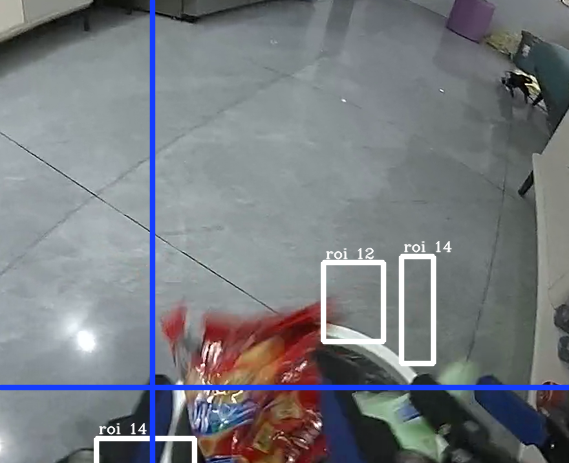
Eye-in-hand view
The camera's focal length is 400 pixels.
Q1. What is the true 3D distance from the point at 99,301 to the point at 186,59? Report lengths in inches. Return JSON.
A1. {"value_in": 38.2}

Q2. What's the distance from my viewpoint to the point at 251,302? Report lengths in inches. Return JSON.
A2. {"value_in": 26.2}

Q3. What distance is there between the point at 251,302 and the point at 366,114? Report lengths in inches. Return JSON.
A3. {"value_in": 31.3}

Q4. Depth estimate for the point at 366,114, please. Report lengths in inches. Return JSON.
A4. {"value_in": 47.4}

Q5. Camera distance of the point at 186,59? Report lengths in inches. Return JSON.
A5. {"value_in": 49.5}

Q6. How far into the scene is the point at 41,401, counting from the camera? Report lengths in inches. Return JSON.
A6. {"value_in": 18.4}

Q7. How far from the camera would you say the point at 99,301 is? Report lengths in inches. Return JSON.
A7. {"value_in": 23.7}

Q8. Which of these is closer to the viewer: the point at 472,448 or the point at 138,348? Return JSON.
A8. {"value": "point at 472,448"}

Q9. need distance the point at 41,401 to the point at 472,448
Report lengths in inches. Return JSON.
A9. {"value_in": 22.7}

